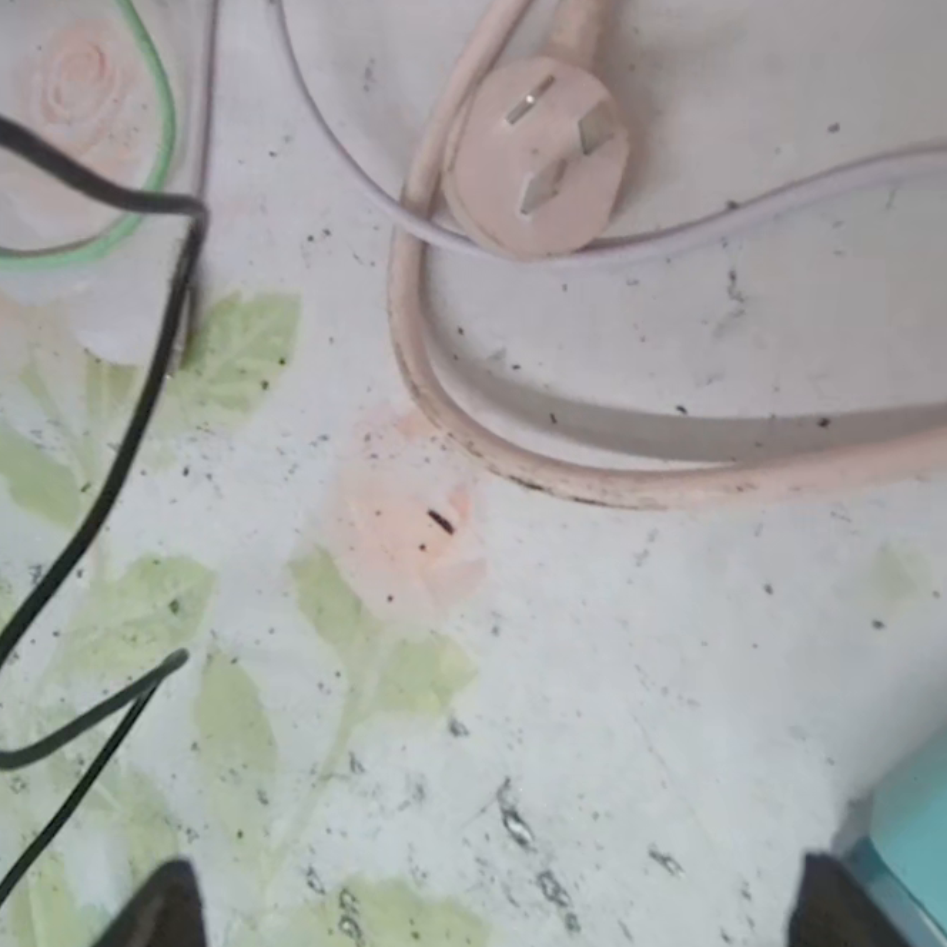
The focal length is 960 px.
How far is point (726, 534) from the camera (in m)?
0.191
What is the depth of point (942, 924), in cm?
14.9
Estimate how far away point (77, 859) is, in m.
0.266
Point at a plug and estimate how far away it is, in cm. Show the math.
Location: (535, 176)
Endpoints: (469, 99), (630, 150)
Apparent size = √((630 - 469)² + (150 - 99)²) = 169 px
Actual size ≈ 3.3 cm
Distance from the camera = focal length · actual size / apparent size = 960 · 3.3 / 169 = 18.7 cm
